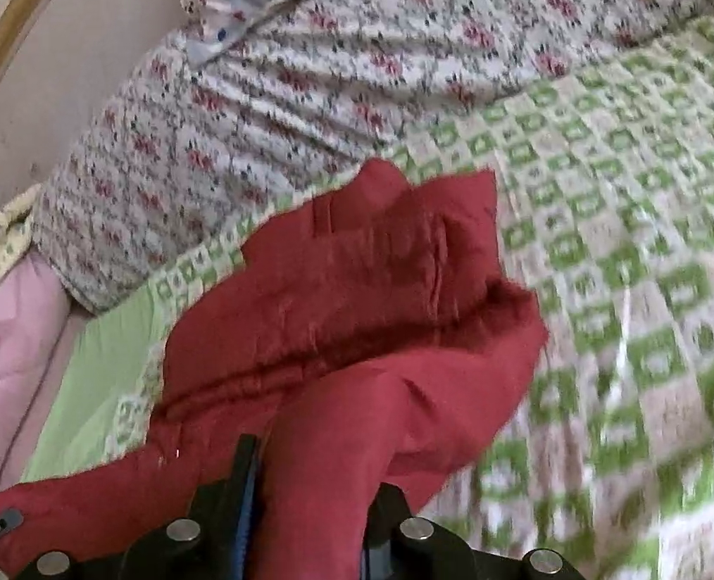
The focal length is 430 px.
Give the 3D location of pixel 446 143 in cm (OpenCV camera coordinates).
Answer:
(12.6, -19.9, 55.9)

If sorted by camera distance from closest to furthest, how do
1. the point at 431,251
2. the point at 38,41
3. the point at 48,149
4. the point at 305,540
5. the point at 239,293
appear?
the point at 305,540 < the point at 431,251 < the point at 239,293 < the point at 38,41 < the point at 48,149

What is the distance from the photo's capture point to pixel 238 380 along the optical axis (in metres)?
0.412

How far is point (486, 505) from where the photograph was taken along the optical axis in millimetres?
227

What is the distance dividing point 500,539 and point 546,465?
50 millimetres

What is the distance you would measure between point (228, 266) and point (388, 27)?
463 millimetres

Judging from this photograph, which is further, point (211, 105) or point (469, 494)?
point (211, 105)

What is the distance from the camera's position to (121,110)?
1.995 ft

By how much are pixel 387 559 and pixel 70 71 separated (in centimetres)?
106.5

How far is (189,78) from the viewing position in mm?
562

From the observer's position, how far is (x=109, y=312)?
2.848 feet

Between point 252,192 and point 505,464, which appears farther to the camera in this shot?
point 252,192

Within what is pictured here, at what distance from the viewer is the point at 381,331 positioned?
13.80 inches

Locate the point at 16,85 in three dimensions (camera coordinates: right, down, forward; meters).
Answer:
(-0.802, -0.543, 0.733)

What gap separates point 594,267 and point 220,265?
0.589m

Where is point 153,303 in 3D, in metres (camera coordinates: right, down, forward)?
(-0.397, 0.022, 0.782)

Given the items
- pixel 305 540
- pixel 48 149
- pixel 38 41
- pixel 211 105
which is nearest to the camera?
pixel 305 540

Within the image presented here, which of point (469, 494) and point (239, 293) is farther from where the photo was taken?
point (239, 293)

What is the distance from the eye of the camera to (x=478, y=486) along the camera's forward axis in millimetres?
241

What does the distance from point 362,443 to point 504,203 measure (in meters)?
0.402

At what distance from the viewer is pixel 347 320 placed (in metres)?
0.366

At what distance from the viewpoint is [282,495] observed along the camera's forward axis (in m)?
0.084

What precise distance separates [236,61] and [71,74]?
0.507 m
